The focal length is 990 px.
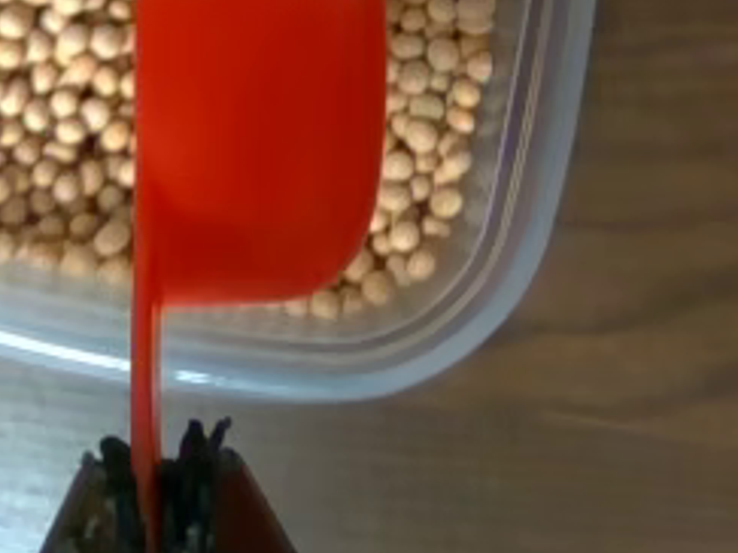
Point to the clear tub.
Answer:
(545, 4)

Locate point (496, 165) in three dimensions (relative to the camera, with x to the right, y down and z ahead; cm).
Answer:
(2.2, -2.1, 19.0)

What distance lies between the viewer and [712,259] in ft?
0.852

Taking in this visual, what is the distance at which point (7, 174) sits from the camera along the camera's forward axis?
19.1cm

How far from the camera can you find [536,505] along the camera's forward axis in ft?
0.872

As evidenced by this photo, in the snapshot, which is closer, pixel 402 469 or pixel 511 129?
pixel 511 129

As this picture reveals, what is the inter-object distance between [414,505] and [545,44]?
130mm

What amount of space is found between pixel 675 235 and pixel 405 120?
89 mm

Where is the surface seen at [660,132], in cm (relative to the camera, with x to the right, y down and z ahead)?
(6.7, -3.5, 25.4)

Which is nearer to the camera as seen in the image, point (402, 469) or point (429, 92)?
point (429, 92)

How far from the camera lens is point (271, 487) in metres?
0.260

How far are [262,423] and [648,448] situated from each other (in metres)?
0.093

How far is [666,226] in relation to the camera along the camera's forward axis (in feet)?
0.845

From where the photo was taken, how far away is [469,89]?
7.77 inches

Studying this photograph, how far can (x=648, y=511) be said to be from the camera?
0.268 meters

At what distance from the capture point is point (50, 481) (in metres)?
0.254

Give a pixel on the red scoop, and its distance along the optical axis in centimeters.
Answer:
(262, 68), 10.8 centimeters

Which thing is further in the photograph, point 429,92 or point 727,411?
point 727,411

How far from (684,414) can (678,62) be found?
0.277ft
